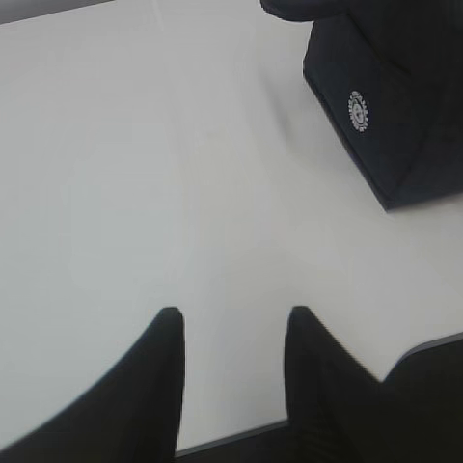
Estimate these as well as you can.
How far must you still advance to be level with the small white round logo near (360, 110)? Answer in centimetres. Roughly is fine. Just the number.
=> 32
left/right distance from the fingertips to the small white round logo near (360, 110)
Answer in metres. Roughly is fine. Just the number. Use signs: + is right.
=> 0.11
